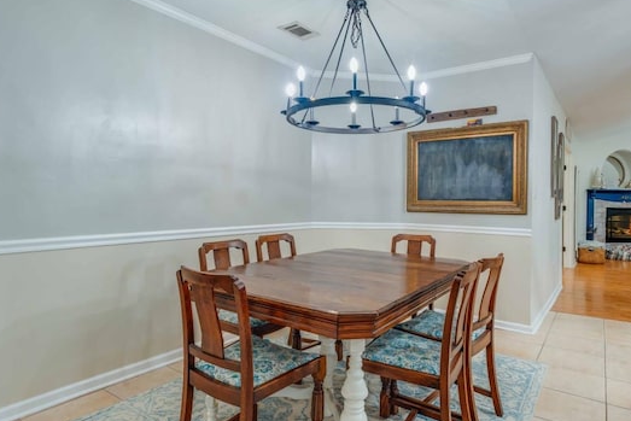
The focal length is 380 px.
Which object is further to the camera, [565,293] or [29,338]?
[565,293]

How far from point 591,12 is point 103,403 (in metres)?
4.16

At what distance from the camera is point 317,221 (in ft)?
13.6

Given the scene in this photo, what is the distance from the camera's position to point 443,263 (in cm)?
248

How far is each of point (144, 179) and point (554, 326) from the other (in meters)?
3.85

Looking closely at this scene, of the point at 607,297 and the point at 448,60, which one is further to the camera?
the point at 607,297

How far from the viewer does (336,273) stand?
2.17 meters

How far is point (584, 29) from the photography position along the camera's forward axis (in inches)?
115

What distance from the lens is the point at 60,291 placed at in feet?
7.58

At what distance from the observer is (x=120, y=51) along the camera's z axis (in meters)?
2.53

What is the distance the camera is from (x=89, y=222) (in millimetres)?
2413

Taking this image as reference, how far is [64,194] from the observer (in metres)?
2.30

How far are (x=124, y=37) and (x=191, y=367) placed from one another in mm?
2151

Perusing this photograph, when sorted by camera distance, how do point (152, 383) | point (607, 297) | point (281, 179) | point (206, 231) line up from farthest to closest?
1. point (607, 297)
2. point (281, 179)
3. point (206, 231)
4. point (152, 383)

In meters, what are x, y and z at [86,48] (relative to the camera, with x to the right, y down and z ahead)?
(-1.41, -1.00, 2.37)

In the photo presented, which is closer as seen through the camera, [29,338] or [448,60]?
[29,338]

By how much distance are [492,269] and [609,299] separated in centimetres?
391

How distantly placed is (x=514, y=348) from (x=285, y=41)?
325 cm

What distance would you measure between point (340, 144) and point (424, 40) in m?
1.40

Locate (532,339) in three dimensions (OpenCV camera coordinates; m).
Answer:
(1.90, 1.13, 3.27)

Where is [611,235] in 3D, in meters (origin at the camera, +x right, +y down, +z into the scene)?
(6.89, 0.59, 8.59)

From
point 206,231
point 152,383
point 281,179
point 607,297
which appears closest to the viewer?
point 152,383

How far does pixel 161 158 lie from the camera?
9.09 feet
